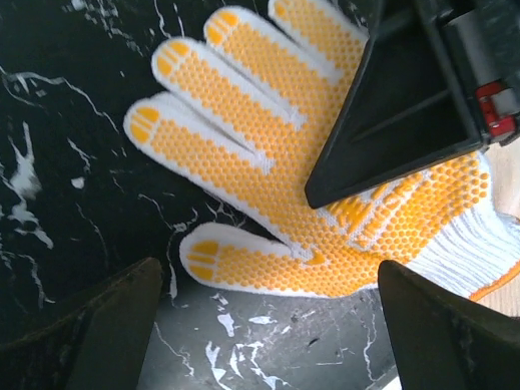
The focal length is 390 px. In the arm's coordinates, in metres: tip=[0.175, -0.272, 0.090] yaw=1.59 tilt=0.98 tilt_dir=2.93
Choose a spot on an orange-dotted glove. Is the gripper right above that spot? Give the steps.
Orange-dotted glove: pixel (241, 124)
Going straight down, the gripper lands at: (232, 262)
Gap right in the picture ≈ 0.001 m
Gap up in the picture ≈ 0.071 m
Picture right, in the arm's axes = (cos(yaw), sin(yaw)) = (cos(1.59), sin(1.59)) = (-0.019, 1.000)
Picture up, in the arm's axes = (-sin(yaw), cos(yaw)) = (-1.000, -0.019)
Move = gap right × picture right + gap up × picture up = 0.001 × (-0.019, 1.000) + 0.071 × (-1.000, -0.019) = (-0.071, 0.000) m
New position = tip + move = (0.175, -0.272) + (-0.071, 0.000) = (0.104, -0.272) m
Length of the move = √((-0.071)² + 0.000²) = 0.071 m
Lined up (within 0.02 m)? 0.071 ≥ 0.02, so no
